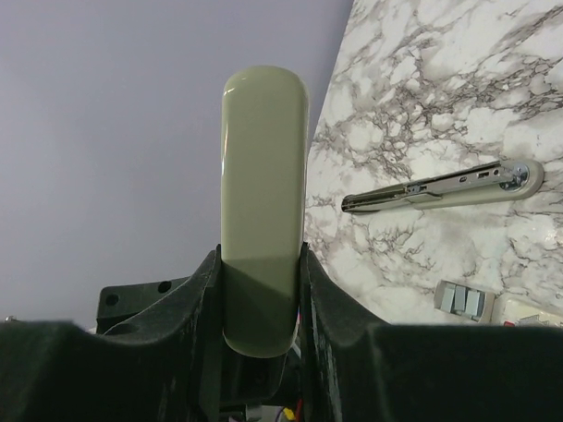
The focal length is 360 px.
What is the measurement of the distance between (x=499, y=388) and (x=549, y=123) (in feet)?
1.24

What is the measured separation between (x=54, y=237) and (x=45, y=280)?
0.09 metres

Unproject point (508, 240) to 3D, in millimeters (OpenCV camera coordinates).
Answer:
(209, 27, 331)

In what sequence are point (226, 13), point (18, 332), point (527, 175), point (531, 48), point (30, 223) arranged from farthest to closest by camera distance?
point (226, 13) > point (30, 223) > point (531, 48) > point (527, 175) > point (18, 332)

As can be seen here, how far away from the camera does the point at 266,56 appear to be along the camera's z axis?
782 mm

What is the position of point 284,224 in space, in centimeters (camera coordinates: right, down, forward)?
(0.1, 0.5, 12.3)

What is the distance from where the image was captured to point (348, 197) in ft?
1.82

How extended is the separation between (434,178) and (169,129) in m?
0.54

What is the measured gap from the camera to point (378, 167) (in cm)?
54.9

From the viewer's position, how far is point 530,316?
0.28m

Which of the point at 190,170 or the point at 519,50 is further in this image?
the point at 190,170

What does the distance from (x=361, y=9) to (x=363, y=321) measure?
2.646 ft

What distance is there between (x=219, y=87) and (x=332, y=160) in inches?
11.33

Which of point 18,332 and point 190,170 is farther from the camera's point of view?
point 190,170

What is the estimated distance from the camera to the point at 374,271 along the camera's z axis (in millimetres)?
498

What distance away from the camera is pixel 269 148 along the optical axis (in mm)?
117

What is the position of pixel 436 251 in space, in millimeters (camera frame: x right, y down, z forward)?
(174, 46, 406)

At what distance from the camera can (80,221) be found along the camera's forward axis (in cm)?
72.0

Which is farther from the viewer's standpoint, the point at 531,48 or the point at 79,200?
the point at 79,200

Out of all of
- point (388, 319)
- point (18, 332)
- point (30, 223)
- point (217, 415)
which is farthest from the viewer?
point (30, 223)

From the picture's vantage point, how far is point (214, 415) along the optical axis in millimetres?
94

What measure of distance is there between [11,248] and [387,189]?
0.70 meters

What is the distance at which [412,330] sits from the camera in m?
0.03
